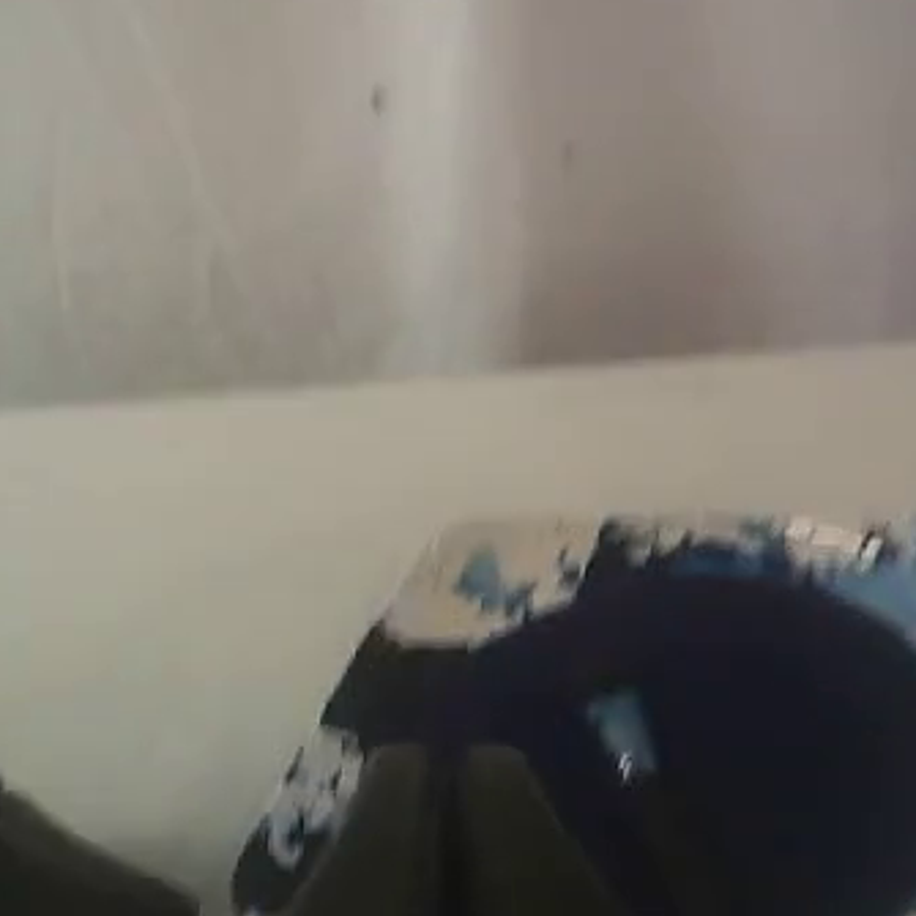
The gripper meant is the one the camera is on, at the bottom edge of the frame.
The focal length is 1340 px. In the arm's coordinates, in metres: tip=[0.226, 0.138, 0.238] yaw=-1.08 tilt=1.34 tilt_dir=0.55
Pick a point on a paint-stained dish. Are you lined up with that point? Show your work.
Paint-stained dish: pixel (499, 589)
Spot straight below the gripper: below the picture
Error right in the picture ≈ -0.023 m
Error up in the picture ≈ 0.351 m
Picture right, in the arm's axes = (cos(yaw), sin(yaw)) = (cos(-1.08), sin(-1.08)) = (0.471, -0.882)
Picture up, in the arm's axes = (-sin(yaw), cos(yaw)) = (0.882, 0.471)
Move = error right × picture right + error up × picture up = -0.023 × (0.471, -0.882) + 0.351 × (0.882, 0.471) = (0.299, 0.186) m
Target = tip + move = (0.226, 0.138) + (0.299, 0.186) = (0.525, 0.324) m
Distance to move = √(0.299² + 0.186²) = 0.352 m
Lined up (within 0.02 m)? 0.352 ≥ 0.02, so no
